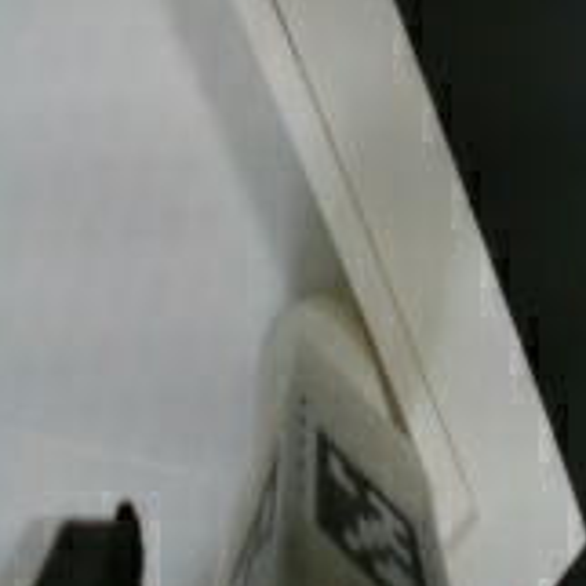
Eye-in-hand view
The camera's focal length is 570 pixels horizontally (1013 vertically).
<question>Looking at this photo, is the spot at pixel <293, 136> or the spot at pixel <252, 238> farther from where the picture was taken? Answer in a sentence.</question>
<answer>Between the spot at pixel <293, 136> and the spot at pixel <252, 238>, the object deeper in the scene is the spot at pixel <252, 238>.</answer>
<question>Please report the distance between the lens and the spot at pixel <547, 485>. Report lengths in m. Answer in a sentence.</question>
<answer>In camera coordinates, the spot at pixel <547, 485> has a depth of 0.132 metres.</answer>
<question>How far is the spot at pixel <63, 333> from me, looking through this camera? Report lengths in m. Answer in a sentence.</question>
<answer>The depth of the spot at pixel <63, 333> is 0.152 metres.</answer>
<question>Camera-to-spot at pixel <67, 322> range? Report lengths in m. Answer in a sentence.</question>
<answer>From the viewpoint of this photo, the spot at pixel <67, 322> is 0.152 metres away.</answer>
<question>Depth to the spot at pixel <547, 362>, please. Report lengths in m. Answer in a sentence.</question>
<answer>The camera's distance to the spot at pixel <547, 362> comes out to 0.158 metres.</answer>
